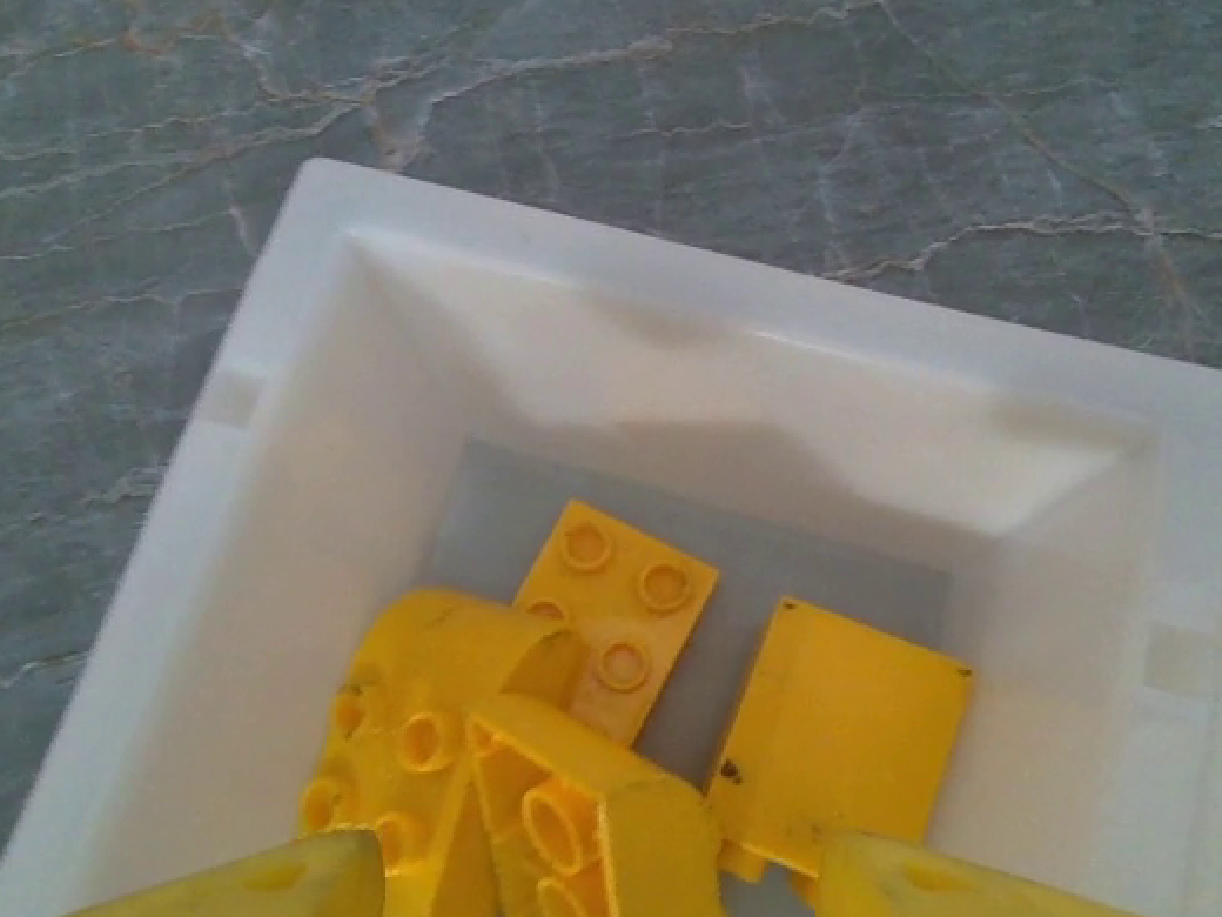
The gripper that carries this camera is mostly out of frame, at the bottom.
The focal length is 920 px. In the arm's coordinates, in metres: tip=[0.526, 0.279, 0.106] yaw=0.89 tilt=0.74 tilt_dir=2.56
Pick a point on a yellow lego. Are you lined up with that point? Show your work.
Yellow lego: pixel (628, 591)
Spot straight below the gripper: (624, 857)
Gap right in the picture ≈ -0.001 m
Gap up in the picture ≈ 0.044 m
Picture right, in the arm's axes = (cos(yaw), sin(yaw)) = (cos(0.89), sin(0.89)) = (0.629, 0.777)
Picture up, in the arm's axes = (-sin(yaw), cos(yaw)) = (-0.777, 0.629)
Move = gap right × picture right + gap up × picture up = -0.001 × (0.629, 0.777) + 0.044 × (-0.777, 0.629) = (-0.035, 0.027) m
Target = tip + move = (0.526, 0.279) + (-0.035, 0.027) = (0.491, 0.306) m
Length of the move = √((-0.035)² + 0.027²) = 0.044 m
Lined up (within 0.02 m)? 0.044 ≥ 0.02, so no
